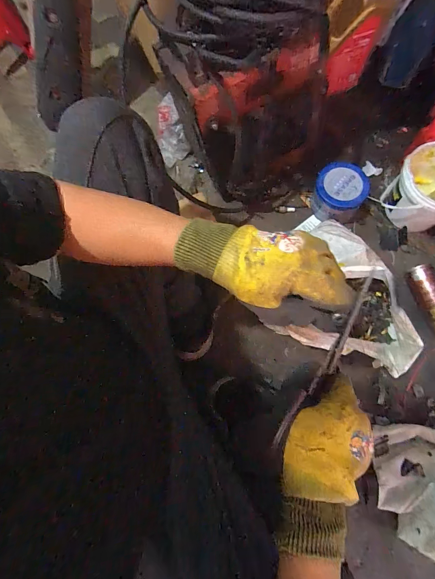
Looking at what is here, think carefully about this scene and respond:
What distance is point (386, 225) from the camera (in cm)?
69.8

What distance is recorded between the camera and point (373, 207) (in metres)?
0.702

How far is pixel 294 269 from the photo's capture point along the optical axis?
0.756 feet

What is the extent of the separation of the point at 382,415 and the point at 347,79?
90.4 centimetres

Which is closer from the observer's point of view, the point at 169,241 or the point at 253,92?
the point at 169,241

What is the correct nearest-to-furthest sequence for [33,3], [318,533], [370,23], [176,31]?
[318,533]
[176,31]
[370,23]
[33,3]

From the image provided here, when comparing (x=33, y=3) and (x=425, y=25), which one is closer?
(x=425, y=25)

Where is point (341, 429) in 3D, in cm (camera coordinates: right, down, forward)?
(11.0, 12.2, 25.5)

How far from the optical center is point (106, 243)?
324 millimetres

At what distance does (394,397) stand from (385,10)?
0.870 meters

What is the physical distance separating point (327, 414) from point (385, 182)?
69.2 centimetres

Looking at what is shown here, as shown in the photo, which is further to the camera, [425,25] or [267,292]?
[425,25]

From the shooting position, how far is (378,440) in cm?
59.3

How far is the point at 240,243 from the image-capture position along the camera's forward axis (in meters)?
0.269

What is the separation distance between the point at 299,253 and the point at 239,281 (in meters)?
0.060

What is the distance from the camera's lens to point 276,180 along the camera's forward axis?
724 mm

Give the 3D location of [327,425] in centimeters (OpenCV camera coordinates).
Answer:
(9.8, 11.8, 25.7)

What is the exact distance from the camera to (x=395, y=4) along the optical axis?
0.589 m

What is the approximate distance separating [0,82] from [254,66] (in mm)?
960

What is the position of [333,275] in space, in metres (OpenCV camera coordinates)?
(0.102, -0.014, 0.247)

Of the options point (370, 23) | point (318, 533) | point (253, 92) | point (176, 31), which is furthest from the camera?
point (370, 23)

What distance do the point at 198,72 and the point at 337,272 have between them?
455mm

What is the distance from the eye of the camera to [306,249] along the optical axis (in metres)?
0.237
